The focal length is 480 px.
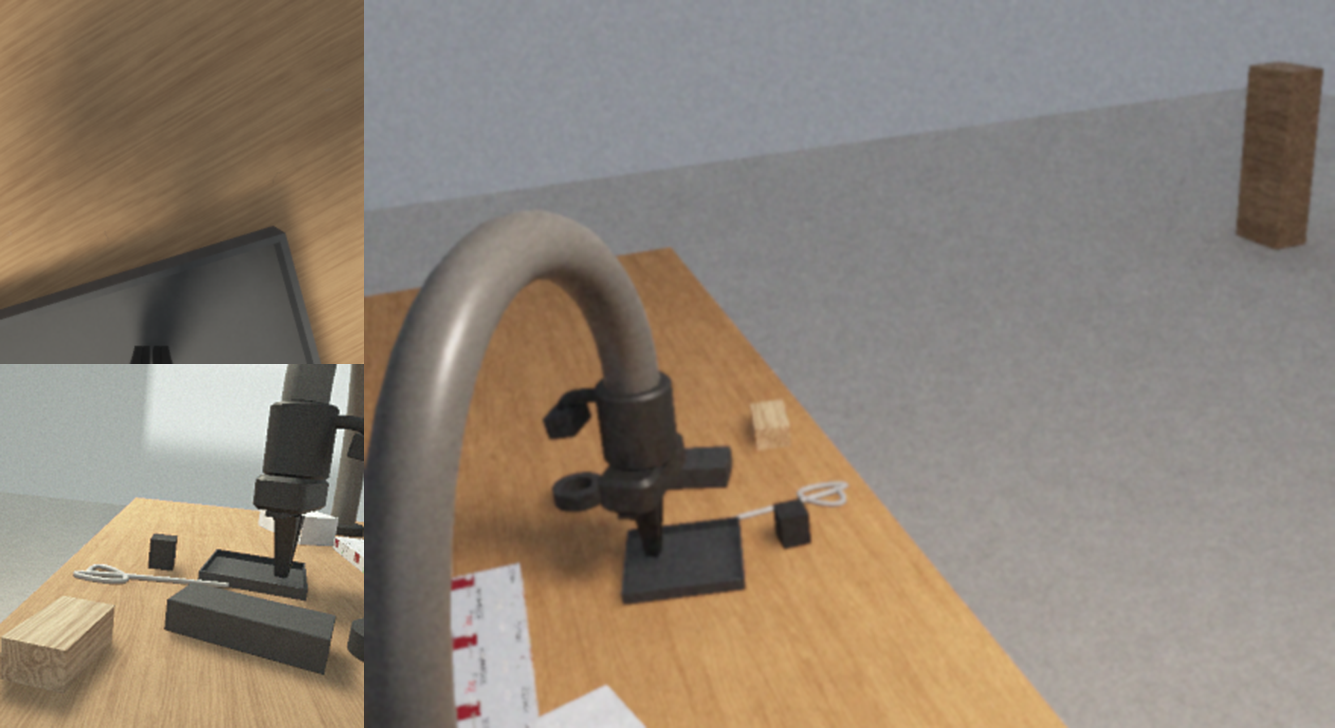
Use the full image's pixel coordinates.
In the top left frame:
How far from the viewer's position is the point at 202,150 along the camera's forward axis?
0.144 m

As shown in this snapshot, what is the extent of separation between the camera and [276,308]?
0.145m

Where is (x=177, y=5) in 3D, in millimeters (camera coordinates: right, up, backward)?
(-1, 49, -140)

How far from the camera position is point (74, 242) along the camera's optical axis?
14.3 cm

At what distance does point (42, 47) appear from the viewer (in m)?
0.138

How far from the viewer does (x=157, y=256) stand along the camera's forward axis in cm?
14.5

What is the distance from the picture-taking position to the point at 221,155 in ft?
0.473

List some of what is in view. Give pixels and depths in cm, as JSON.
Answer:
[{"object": "tray", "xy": [84, 355], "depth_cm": 14.2}]

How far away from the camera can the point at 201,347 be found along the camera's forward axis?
0.144 meters

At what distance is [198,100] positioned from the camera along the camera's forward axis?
0.143 meters

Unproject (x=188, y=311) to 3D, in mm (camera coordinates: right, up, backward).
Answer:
(2, -39, -143)
